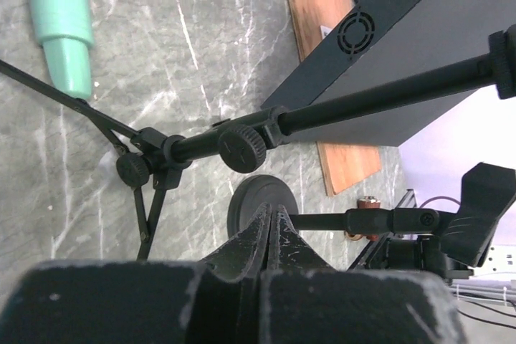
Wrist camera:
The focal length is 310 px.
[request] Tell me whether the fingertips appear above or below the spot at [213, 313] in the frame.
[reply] above
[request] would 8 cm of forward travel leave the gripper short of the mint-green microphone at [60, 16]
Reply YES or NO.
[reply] YES
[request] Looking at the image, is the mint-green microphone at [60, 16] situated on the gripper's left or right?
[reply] left
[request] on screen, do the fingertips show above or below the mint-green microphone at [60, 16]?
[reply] below
